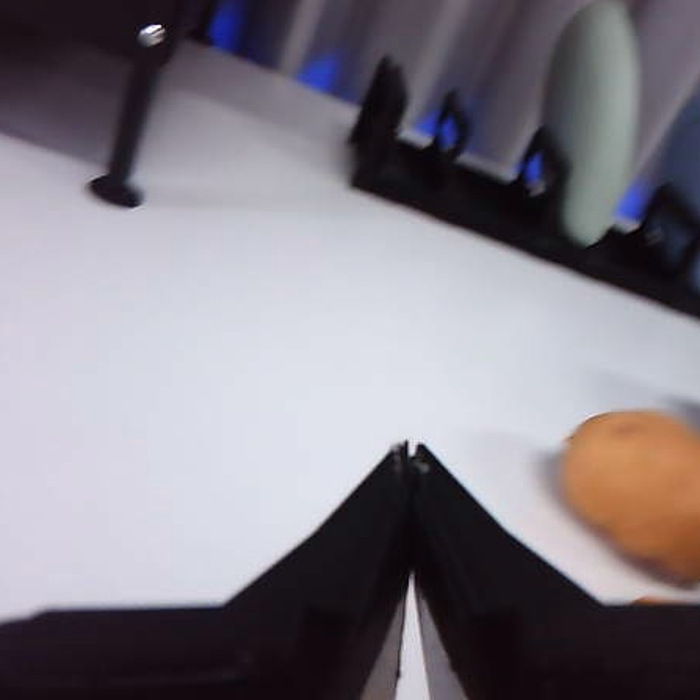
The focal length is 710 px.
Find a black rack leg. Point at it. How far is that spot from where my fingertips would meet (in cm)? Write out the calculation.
Where the fingertips would meet: at (409, 468), depth ≈ 13.3 cm
Black rack leg: at (110, 187), depth ≈ 38.9 cm
Forward = object depth − fingertip depth = 38.9 − 13.3 = 25.6 cm
Right of the fingertips ≈ -16.3 cm
Down from the fingertips ≈ -10.2 cm
Total distance = √(forward² + right² + down²) = √(25.6² + (-16.3)² + (-10.2)²) = 32.0 cm
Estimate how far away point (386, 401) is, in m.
0.352
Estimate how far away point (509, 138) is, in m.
0.781
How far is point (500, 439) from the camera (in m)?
0.368
